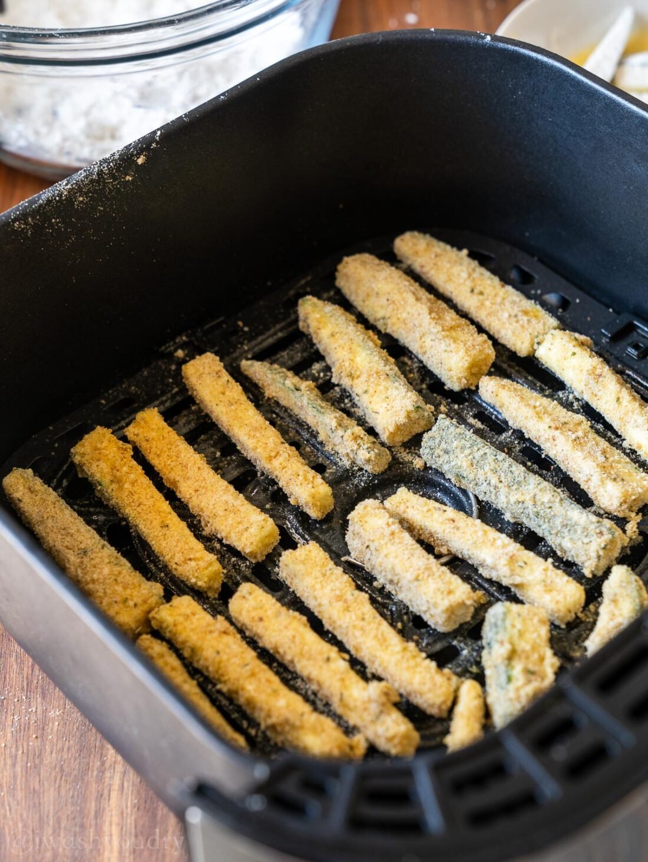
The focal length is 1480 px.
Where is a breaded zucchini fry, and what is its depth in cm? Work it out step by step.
Location: (251, 680)
Edge pixels: (161, 606), (361, 756)
Apparent size = sqrt((361 - 161)^2 + (756 - 606)^2) = 250 px
Physical size ≈ 8.0 cm
Depth = focal length * physical size / apparent size = 1480 * 8.0 / 250 = 47.4 cm
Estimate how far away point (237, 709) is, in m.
0.479
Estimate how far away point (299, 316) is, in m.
0.585
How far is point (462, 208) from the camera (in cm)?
61.6
